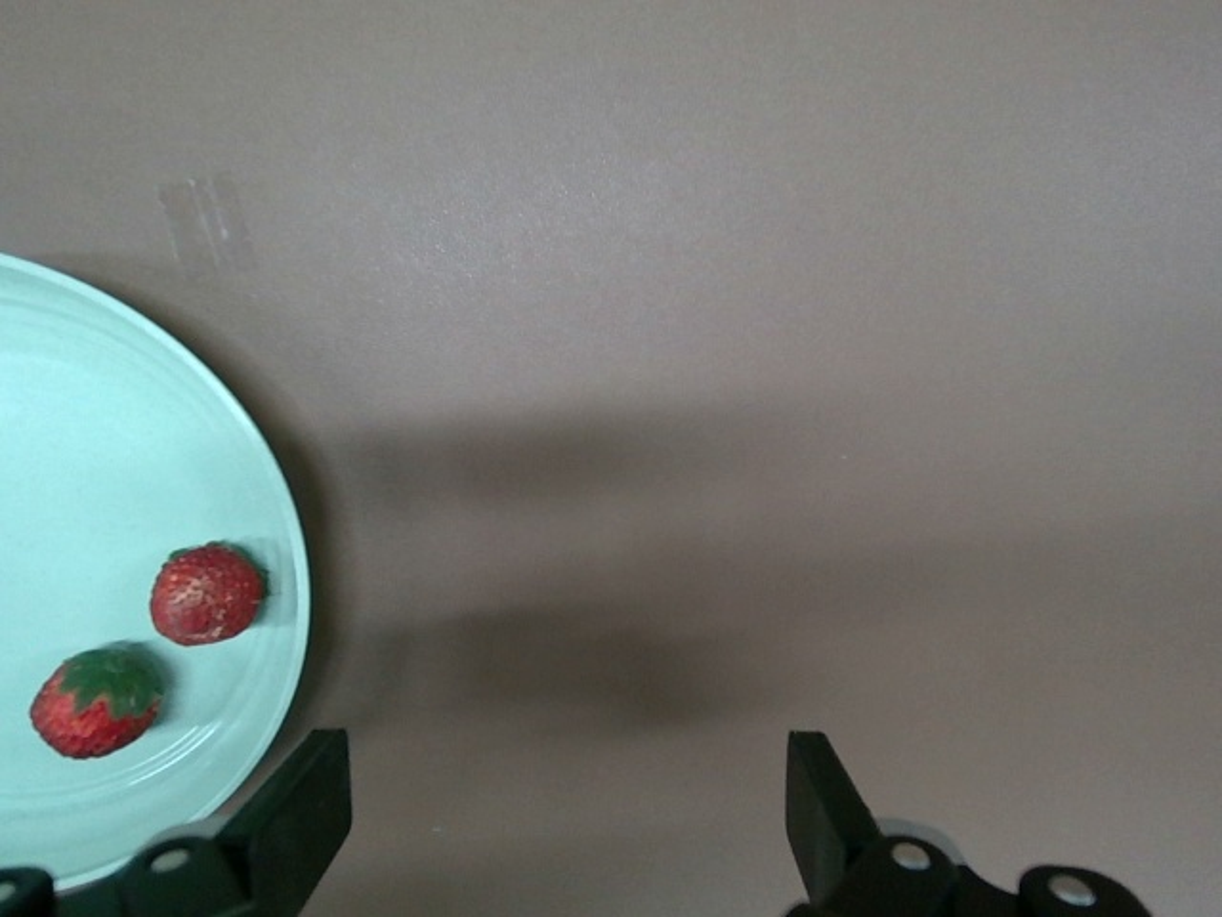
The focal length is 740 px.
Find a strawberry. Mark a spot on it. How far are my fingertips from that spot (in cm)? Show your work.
Where the fingertips would meet: at (570, 746), depth ≈ 16.4 cm
Strawberry: at (100, 702), depth ≈ 22.0 cm
Ahead = object depth - fingertip depth = 22.0 - 16.4 = 5.6 cm
Right of the fingertips ≈ -14.5 cm
Down from the fingertips ≈ 0.8 cm
Total distance = √(ahead² + right² + down²) = √(5.6² + (-14.5)² + 0.8²) = 15.6 cm
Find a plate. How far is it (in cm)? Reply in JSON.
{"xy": [134, 459], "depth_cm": 23.2}
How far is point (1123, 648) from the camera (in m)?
0.287
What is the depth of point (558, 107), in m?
0.232
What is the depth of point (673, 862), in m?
0.281
